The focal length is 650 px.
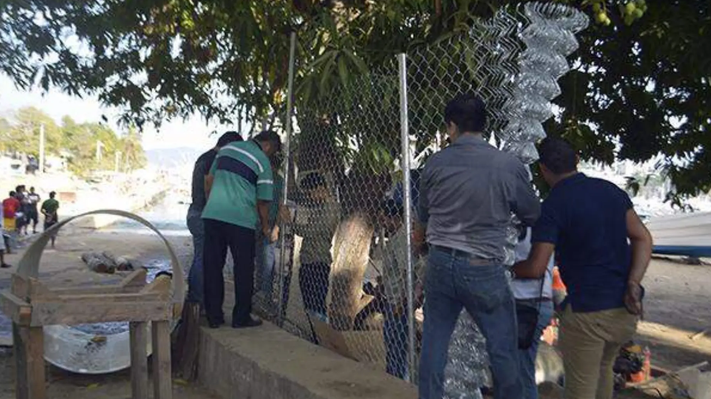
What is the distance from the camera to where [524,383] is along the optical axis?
10.5 feet

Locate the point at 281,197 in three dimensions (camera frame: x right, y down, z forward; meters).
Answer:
(-0.58, -0.02, 5.11)

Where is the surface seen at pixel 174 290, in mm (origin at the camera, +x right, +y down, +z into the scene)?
(-1066, 531, 3804)

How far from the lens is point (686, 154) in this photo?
625 centimetres

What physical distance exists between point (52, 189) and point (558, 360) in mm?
44566

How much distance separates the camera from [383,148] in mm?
4029

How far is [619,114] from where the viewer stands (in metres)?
6.34

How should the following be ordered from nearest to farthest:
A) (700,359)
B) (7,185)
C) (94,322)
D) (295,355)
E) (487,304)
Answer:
(487,304) < (94,322) < (295,355) < (700,359) < (7,185)

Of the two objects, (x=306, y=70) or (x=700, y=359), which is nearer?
(x=306, y=70)

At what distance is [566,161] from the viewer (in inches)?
119

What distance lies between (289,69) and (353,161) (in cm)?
104

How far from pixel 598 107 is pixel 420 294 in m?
3.65

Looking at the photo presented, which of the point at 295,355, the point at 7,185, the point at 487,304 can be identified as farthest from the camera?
the point at 7,185

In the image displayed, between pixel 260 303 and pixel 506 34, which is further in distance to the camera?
pixel 260 303

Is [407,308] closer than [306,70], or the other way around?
[407,308]

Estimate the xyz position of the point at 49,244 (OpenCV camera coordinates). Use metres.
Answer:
(-8.62, 1.27, 18.25)

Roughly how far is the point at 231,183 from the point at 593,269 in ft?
8.52

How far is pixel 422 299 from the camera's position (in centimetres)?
379

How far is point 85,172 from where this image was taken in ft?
255

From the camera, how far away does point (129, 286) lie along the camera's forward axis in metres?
3.92

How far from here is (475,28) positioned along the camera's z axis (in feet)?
11.3

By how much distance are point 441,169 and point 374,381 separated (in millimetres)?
1392

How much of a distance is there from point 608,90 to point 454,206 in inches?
167
